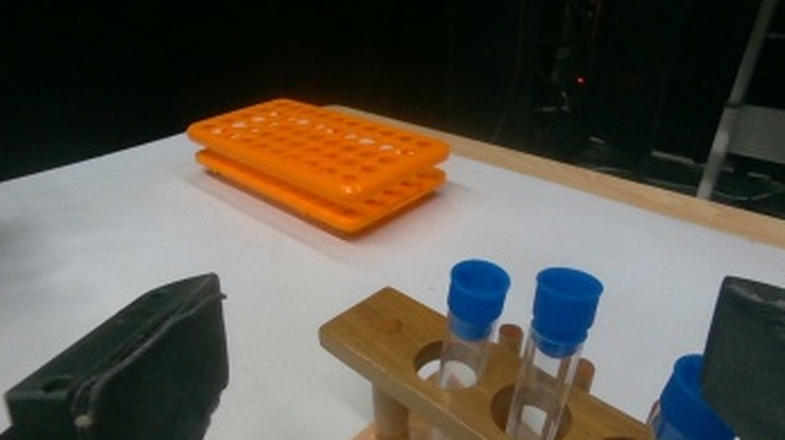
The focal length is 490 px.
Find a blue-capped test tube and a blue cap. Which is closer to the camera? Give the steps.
Blue-capped test tube: pixel (688, 434), depth ≈ 10.2 cm
Blue cap: pixel (568, 286), depth ≈ 12.6 cm
Depths: 10.2 < 12.6
Closer: blue-capped test tube
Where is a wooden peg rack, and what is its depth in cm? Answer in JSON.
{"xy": [384, 334], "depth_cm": 16.8}
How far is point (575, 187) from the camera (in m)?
0.507
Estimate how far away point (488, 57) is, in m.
1.539
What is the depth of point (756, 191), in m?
1.777
